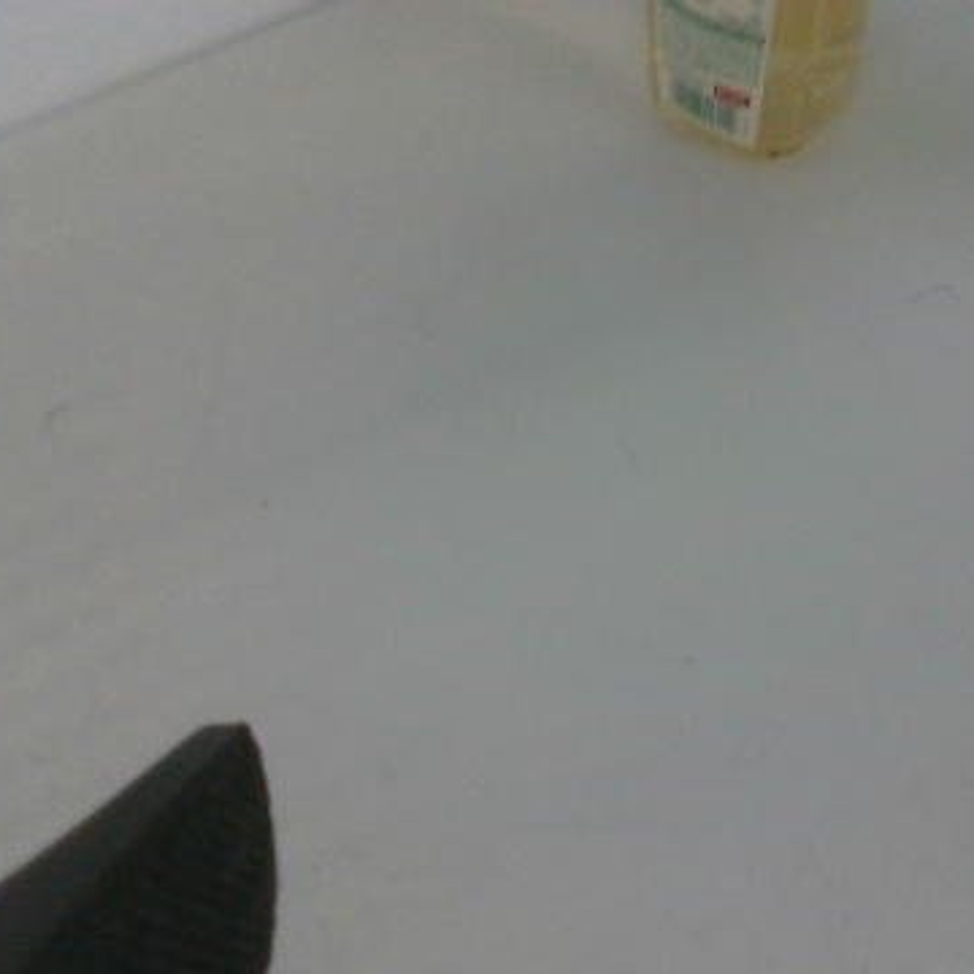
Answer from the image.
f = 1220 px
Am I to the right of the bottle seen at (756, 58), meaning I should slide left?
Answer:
no
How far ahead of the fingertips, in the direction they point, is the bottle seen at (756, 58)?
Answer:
The bottle seen at (756, 58) is 27.5 cm ahead.
